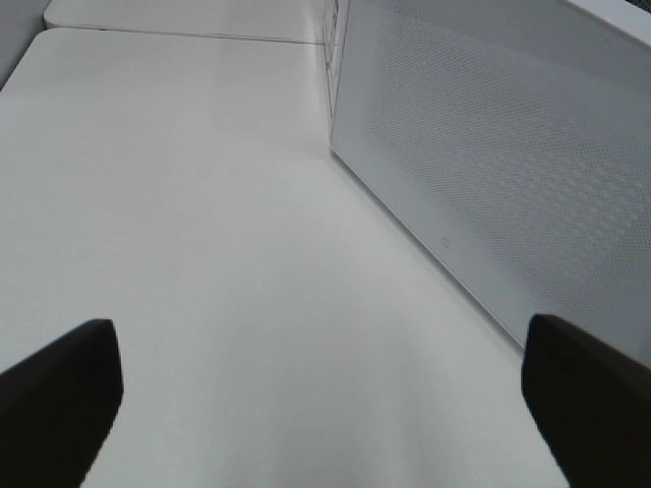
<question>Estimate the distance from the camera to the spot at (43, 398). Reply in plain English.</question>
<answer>About 0.089 m.</answer>
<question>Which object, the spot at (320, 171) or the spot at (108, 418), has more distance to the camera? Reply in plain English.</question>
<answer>I'd go with the spot at (320, 171).</answer>
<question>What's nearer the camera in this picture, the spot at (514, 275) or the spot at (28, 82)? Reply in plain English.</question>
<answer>The spot at (514, 275) is nearer the lens.</answer>
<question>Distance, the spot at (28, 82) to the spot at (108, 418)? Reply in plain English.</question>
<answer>Best guess: 0.547 m.</answer>
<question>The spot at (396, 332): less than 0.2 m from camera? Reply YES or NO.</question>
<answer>NO</answer>
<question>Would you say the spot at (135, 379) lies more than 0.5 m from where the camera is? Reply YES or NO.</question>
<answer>NO</answer>
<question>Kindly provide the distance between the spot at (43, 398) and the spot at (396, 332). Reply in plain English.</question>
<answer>They're about 0.302 m apart.</answer>
